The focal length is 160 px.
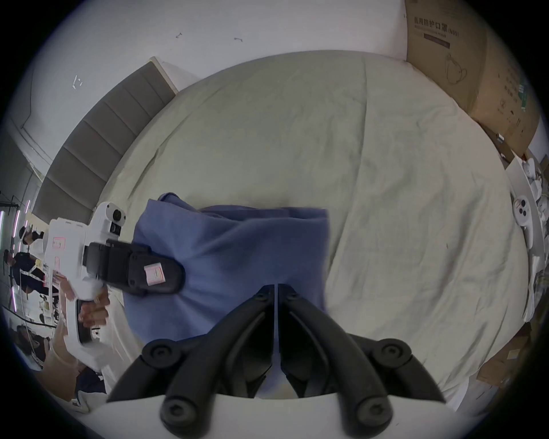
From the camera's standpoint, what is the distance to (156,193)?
0.274m

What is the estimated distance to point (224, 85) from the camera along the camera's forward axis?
46.2 cm

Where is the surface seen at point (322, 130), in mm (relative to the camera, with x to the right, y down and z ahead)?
(74, -138, 221)

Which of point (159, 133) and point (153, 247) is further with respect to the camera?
point (159, 133)

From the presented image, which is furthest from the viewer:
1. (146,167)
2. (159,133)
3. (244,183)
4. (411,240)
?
(159,133)

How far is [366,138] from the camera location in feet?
0.642

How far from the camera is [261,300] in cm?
8.3

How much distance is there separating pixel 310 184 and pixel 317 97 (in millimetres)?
233

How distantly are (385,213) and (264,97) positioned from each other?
355 mm

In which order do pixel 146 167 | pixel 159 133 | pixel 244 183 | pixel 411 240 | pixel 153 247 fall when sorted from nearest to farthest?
pixel 411 240
pixel 153 247
pixel 244 183
pixel 146 167
pixel 159 133

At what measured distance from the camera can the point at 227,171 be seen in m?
0.234

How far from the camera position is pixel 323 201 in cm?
17.5

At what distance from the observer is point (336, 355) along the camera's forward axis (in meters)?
0.040

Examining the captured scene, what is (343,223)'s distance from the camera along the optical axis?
0.160m

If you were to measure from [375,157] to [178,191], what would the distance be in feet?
1.034

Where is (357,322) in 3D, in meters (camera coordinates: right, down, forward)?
(0.077, 0.096, 0.119)

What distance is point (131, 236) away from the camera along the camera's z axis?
0.249 metres

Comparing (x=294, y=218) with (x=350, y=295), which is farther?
(x=294, y=218)

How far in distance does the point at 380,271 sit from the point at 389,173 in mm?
122

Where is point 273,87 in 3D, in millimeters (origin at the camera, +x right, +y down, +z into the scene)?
(-3, -344, 332)

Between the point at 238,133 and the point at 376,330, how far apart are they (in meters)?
0.348

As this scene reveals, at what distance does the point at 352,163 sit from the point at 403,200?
0.078m
